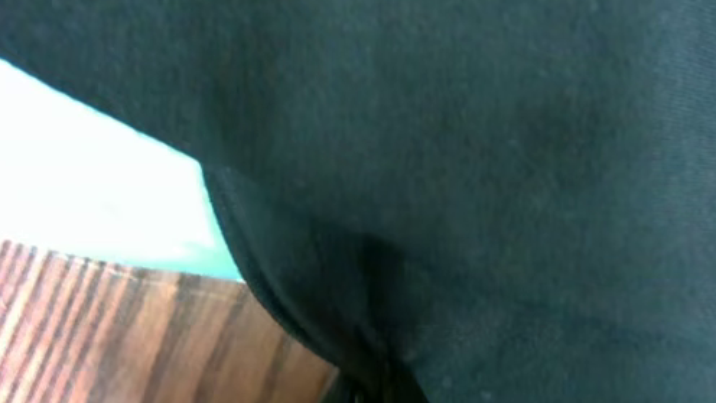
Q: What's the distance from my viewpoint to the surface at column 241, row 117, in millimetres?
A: 87 mm.
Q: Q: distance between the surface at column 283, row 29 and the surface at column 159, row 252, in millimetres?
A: 48 mm.
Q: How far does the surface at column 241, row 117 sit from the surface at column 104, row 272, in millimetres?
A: 42 mm.
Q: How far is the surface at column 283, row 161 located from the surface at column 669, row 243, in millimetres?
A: 79 mm.
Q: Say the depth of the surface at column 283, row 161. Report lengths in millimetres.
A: 87 mm.
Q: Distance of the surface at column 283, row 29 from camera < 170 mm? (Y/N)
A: Y.
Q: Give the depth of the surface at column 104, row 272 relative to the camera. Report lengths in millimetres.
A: 93 mm.
